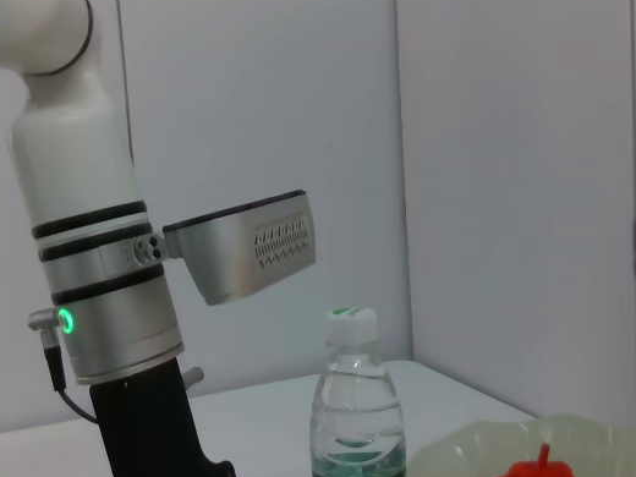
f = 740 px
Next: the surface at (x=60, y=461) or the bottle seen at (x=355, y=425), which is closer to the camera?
The bottle seen at (x=355, y=425), it seems.
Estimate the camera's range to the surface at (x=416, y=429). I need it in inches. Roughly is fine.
Its depth is about 29 in.
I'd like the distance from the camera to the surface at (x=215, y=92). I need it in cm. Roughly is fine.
Estimated at 87 cm.
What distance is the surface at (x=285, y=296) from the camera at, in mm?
Roughly 928 mm from the viewpoint.
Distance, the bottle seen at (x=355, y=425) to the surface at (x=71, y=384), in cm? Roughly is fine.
They're about 49 cm apart.
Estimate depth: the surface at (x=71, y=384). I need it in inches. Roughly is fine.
About 33 in from the camera.
